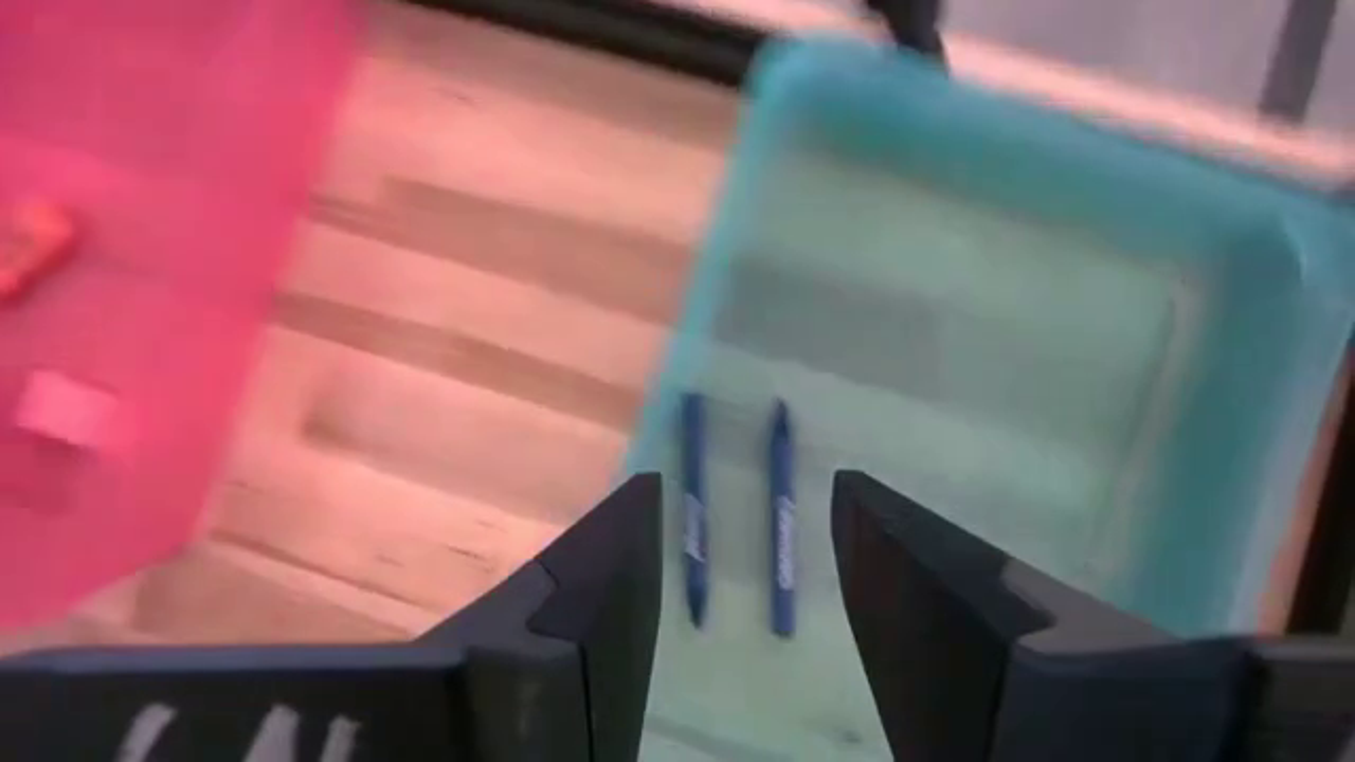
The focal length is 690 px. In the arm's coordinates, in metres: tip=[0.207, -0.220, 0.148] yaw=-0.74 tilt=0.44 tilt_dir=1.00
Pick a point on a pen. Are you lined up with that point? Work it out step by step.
Pen: pixel (784, 456)
Going straight down, the gripper lands at: (752, 458)
Offset right in the picture ~ 0.013 m
Offset up in the picture ~ 0.001 m
Picture right, in the arm's axes = (cos(yaw), sin(yaw)) = (cos(-0.74), sin(-0.74)) = (0.738, -0.674)
Picture up, in the arm's axes = (-sin(yaw), cos(yaw)) = (0.674, 0.738)
Move = offset right * picture right + offset up * picture up = 0.013 * (0.738, -0.674) + 0.001 * (0.674, 0.738) = (0.010, -0.008) m
Goal = tip + move = (0.207, -0.220) + (0.010, -0.008) = (0.217, -0.228) m
Length of the move = sqrt(0.010**2 + (-0.008)**2) = 0.013 m
Lined up (within 0.02 m)? 0.013 < 0.02, so yes
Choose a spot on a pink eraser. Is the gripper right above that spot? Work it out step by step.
Pink eraser: pixel (68, 409)
Going straight down, the gripper lands at: (752, 458)
Offset right in the picture ~ -0.272 m
Offset up in the picture ~ 0.017 m
Picture right, in the arm's axes = (cos(yaw), sin(yaw)) = (cos(-0.74), sin(-0.74)) = (0.738, -0.674)
Picture up, in the arm's axes = (-sin(yaw), cos(yaw)) = (0.674, 0.738)
Move = offset right * picture right + offset up * picture up = -0.272 * (0.738, -0.674) + 0.017 * (0.674, 0.738) = (-0.189, 0.196) m
Goal = tip + move = (0.207, -0.220) + (-0.189, 0.196) = (0.018, -0.024) m
Length of the move = sqrt((-0.189)**2 + 0.196**2) = 0.272 m
Lined up (within 0.02 m)? 0.272 >= 0.02, so no
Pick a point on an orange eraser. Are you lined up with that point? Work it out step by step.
Orange eraser: pixel (34, 225)
Going straight down, the gripper lands at: (752, 458)
Offset right in the picture ~ -0.296 m
Offset up in the picture ~ 0.094 m
Picture right, in the arm's axes = (cos(yaw), sin(yaw)) = (cos(-0.74), sin(-0.74)) = (0.738, -0.674)
Picture up, in the arm's axes = (-sin(yaw), cos(yaw)) = (0.674, 0.738)
Move = offset right * picture right + offset up * picture up = -0.296 * (0.738, -0.674) + 0.094 * (0.674, 0.738) = (-0.155, 0.269) m
Goal = tip + move = (0.207, -0.220) + (-0.155, 0.269) = (0.052, 0.049) m
Length of the move = sqrt((-0.155)**2 + 0.269**2) = 0.310 m
Lined up (within 0.02 m)? 0.310 >= 0.02, so no
